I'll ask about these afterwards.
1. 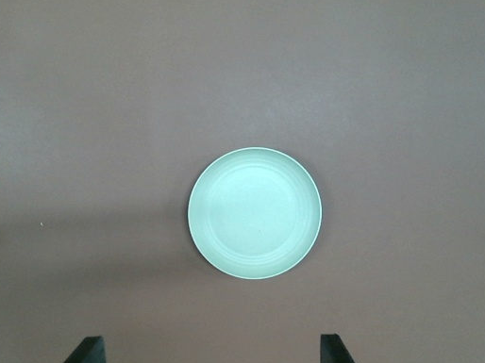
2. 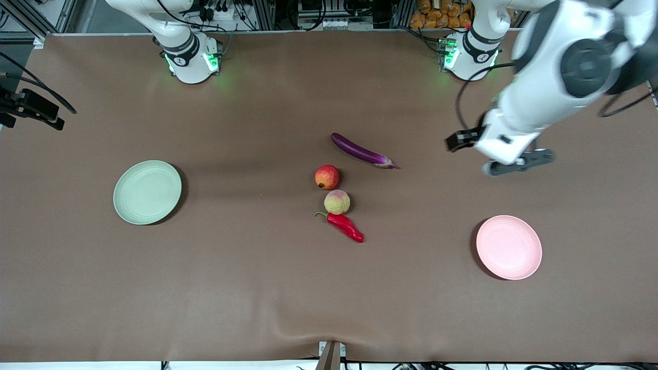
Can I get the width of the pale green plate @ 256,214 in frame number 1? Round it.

23 centimeters

